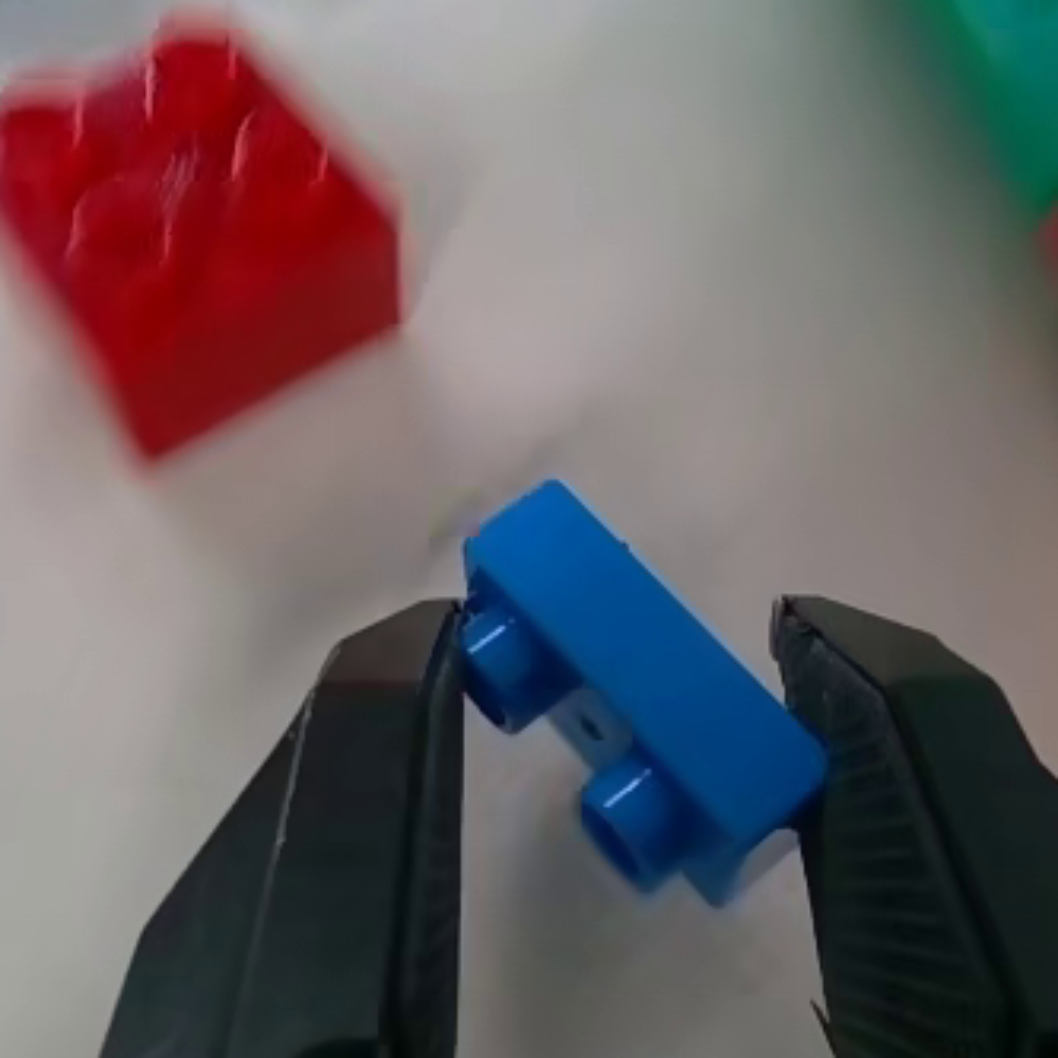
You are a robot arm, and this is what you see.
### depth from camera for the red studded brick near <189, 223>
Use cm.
11.3

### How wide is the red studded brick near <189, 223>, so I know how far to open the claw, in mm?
29

